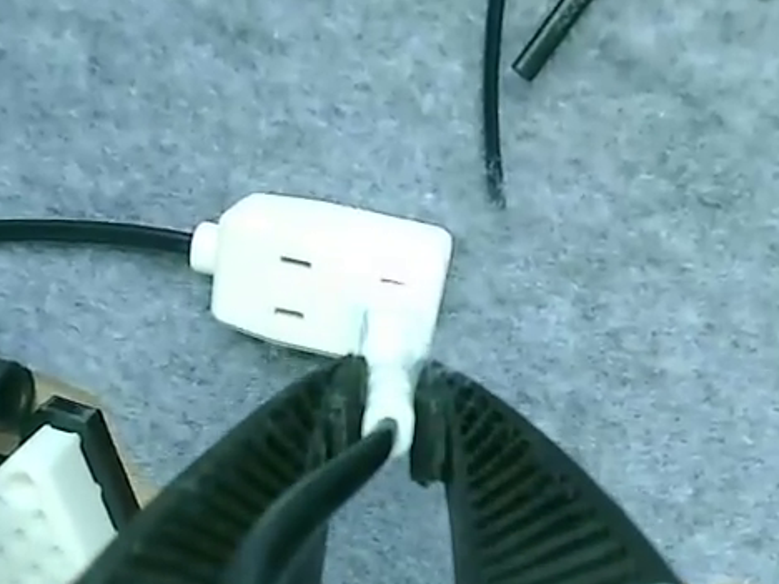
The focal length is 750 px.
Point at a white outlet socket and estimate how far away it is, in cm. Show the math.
Pixel: (332, 277)
Opposite edges: (191, 249), (440, 302)
Size in the image = √((440 − 191)² + (302 − 249)²) = 255 px
Actual size ≈ 5.7 cm
Depth = focal length × actual size / size in the image = 750 × 5.7 / 255 = 16.8 cm
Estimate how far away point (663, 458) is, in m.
0.184
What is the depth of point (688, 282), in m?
0.170
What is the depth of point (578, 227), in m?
0.169
